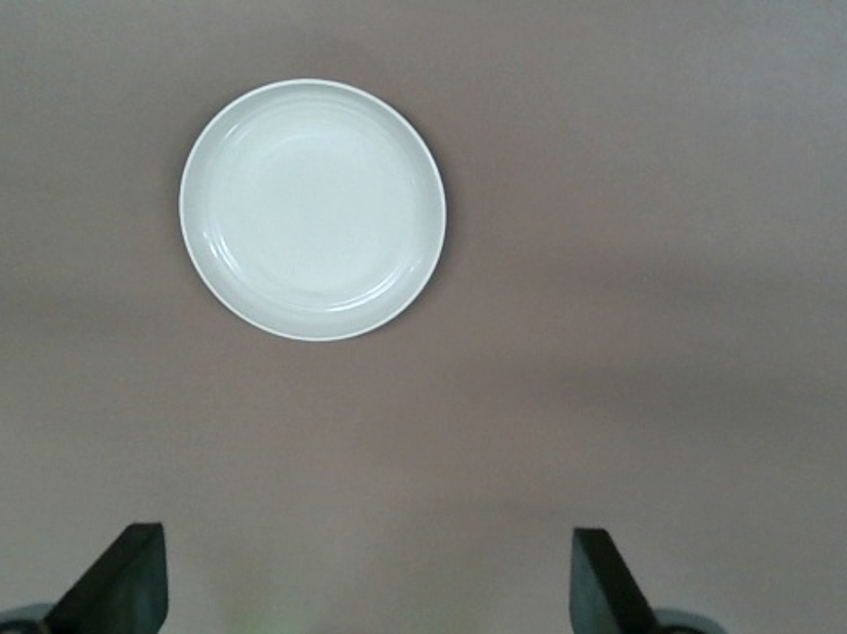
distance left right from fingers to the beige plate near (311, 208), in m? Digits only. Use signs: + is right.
-0.070
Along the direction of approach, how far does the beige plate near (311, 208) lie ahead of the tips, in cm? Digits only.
38.5
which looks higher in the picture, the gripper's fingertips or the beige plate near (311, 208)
the beige plate near (311, 208)
